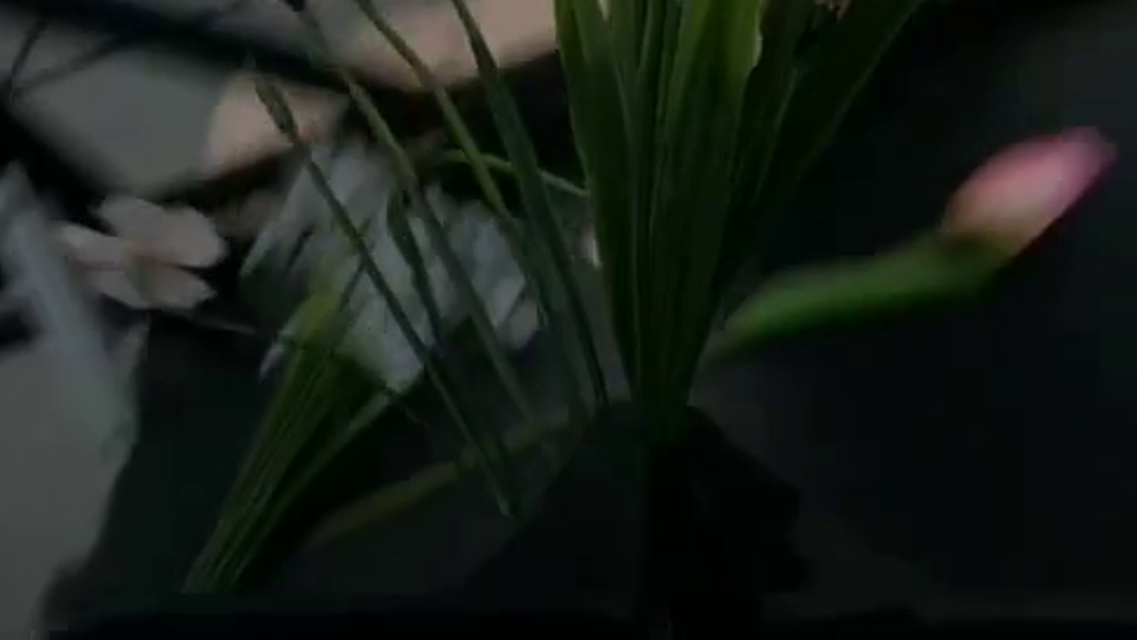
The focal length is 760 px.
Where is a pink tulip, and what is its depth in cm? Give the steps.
Position in the image: (1035, 176)
Endpoints: (993, 154), (1056, 217)
Size in the image = √((1056 − 993)² + (217 − 154)²) = 89 px
Actual size ≈ 3.2 cm
Distance from the camera = focal length × actual size ÷ size in the image = 760 × 3.2 ÷ 89 = 27.3 cm
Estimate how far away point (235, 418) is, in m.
0.355
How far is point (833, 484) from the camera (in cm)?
26.2
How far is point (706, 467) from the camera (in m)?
0.083
